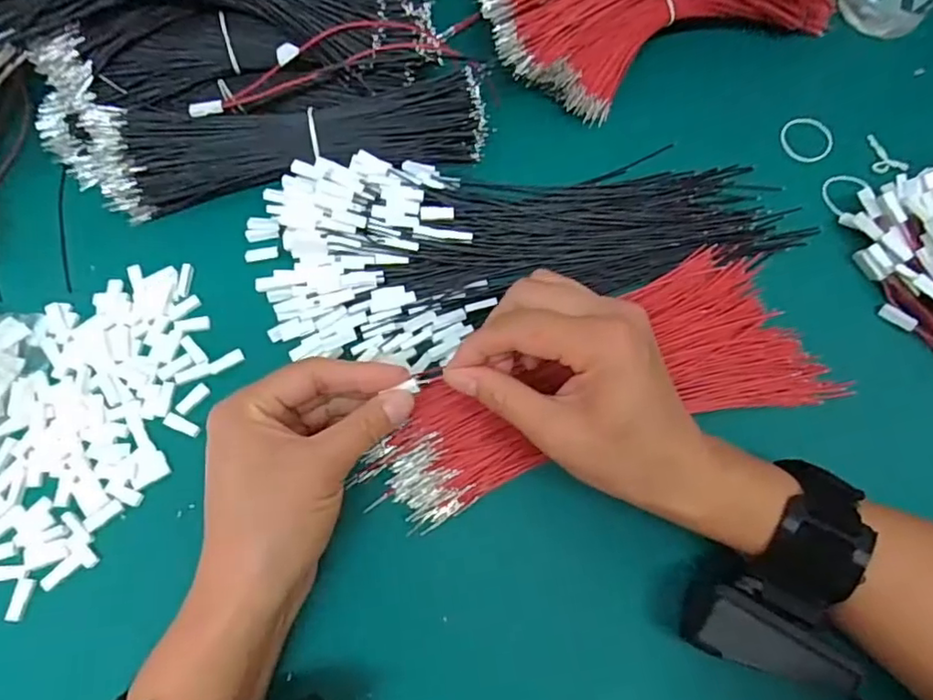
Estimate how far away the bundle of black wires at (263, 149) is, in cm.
37.9
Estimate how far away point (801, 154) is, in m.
0.406
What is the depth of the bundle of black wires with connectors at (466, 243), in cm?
36.6
